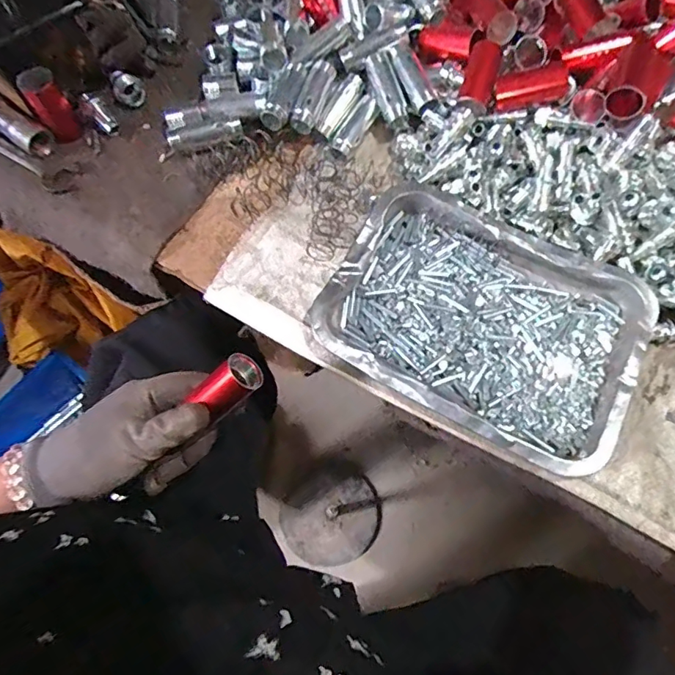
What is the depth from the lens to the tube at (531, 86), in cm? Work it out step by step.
Opposite edges: (494, 97), (569, 77)
True size across the line of sight ≈ 7.0 cm
Size in the image = √((569 − 494)² + (97 − 77)²) = 78 px
Focal length ≈ 500 px
Distance = focal length × true size ÷ size in the image = 500 × 7.0 ÷ 78 = 44.9 cm
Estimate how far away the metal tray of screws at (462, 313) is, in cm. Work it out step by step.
Opposite edges: (347, 251), (632, 394)
True size across the line of sight ≈ 26.8 cm
Size in the image = √((632 − 347)² + (394 − 251)²) = 319 px
Distance = focal length × true size ÷ size in the image = 500 × 26.8 ÷ 319 = 42.0 cm
